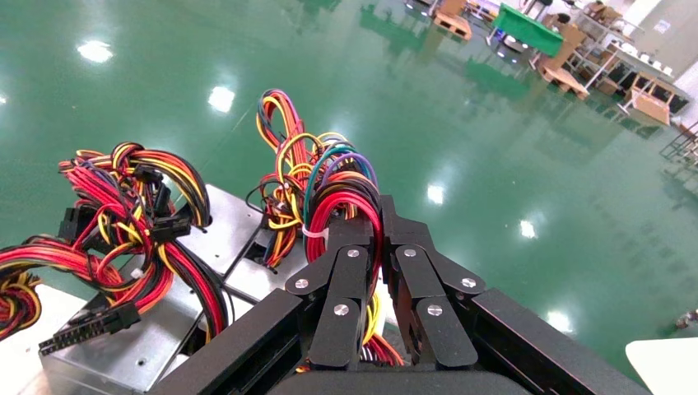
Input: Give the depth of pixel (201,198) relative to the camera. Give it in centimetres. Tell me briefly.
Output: The depth is 29.3 centimetres.
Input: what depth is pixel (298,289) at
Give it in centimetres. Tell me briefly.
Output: I'd estimate 10.0 centimetres.
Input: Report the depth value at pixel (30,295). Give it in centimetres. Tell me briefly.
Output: 23.4 centimetres, roughly.
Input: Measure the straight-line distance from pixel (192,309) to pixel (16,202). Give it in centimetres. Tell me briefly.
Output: That's roughly 145.5 centimetres.
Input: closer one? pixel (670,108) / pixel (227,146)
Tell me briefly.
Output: The nearer one is pixel (227,146).
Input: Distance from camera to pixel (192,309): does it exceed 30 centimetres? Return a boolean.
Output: false
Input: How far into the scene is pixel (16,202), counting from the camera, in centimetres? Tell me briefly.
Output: 123.7 centimetres or so.
